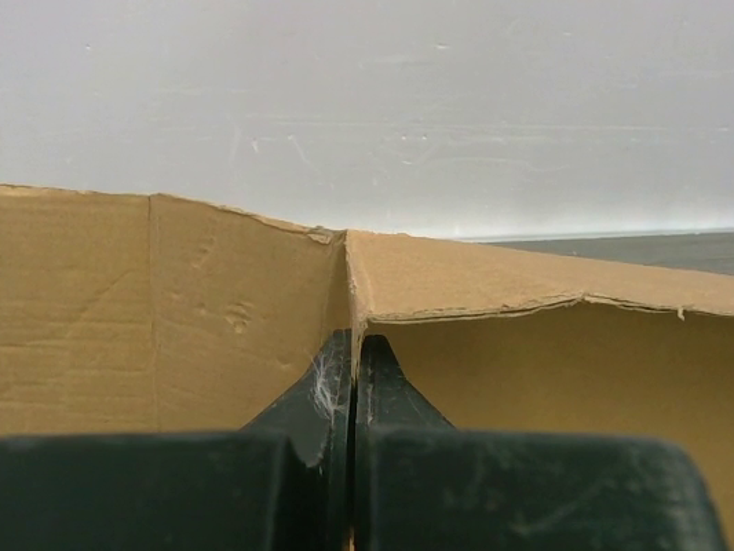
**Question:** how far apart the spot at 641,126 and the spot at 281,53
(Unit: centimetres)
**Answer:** About 31.7 centimetres

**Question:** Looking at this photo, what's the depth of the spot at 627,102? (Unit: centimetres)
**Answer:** About 45.8 centimetres

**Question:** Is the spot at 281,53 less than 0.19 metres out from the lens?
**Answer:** No

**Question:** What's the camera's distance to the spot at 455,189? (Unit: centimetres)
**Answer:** About 47.0 centimetres

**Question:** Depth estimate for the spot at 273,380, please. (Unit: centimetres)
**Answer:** About 18.9 centimetres

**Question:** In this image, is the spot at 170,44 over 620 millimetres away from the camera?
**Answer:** No

